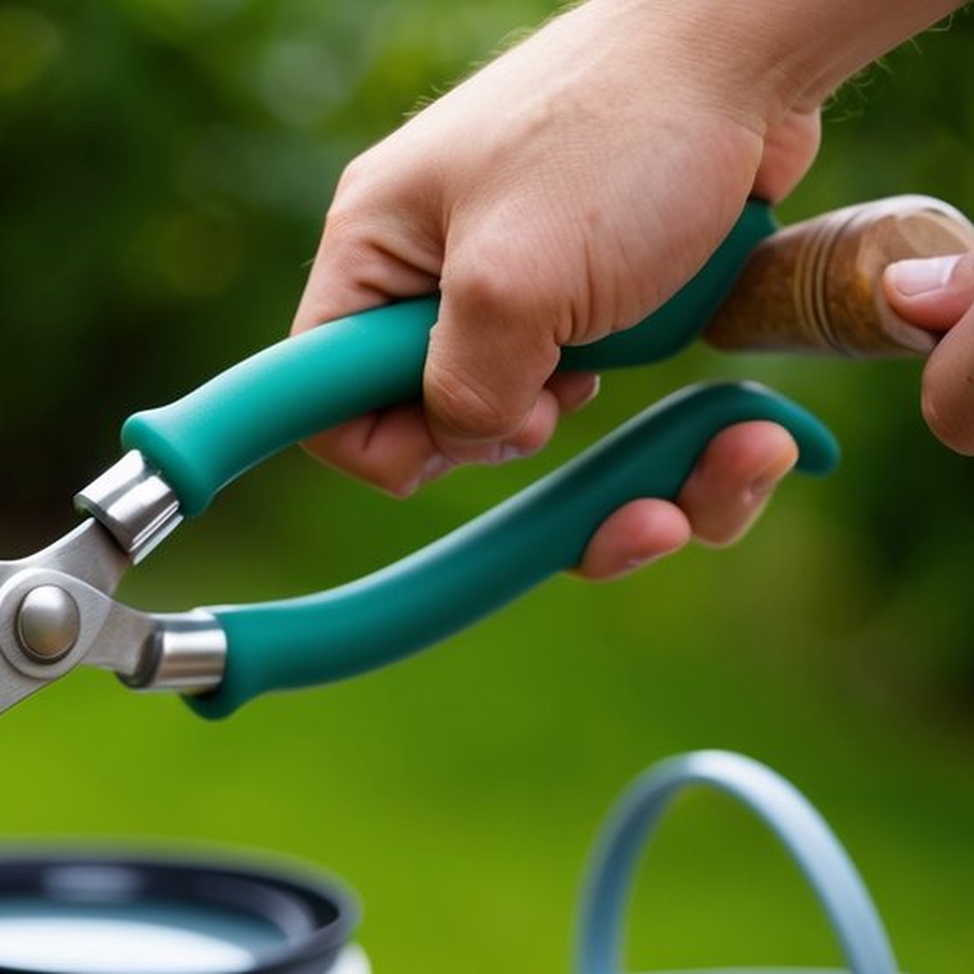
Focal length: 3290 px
Q1. What is the depth value of the teal shear handle near x=475, y=548? A rough figure will do.
A1. 73 centimeters

Q2. How far back from the lens is the surface at x=729, y=457? A rough figure will do.
A2. 75 centimeters

Q3. I need to know which of the surface at x=478, y=163 and the surface at x=18, y=883 is farther from the camera.
A3. the surface at x=18, y=883

Q4. Compute the depth of the gardening shears near x=217, y=448 in camera coordinates. A rough figure will do.
A4. 67 centimeters

Q5. what is distance of the surface at x=516, y=185 to the camera
A rough figure will do.
A5. 69 centimeters

Q6. how far the teal shear handle near x=475, y=548 from the gardening shears near x=217, y=448
A rough figure will do.
A6. 8 centimeters

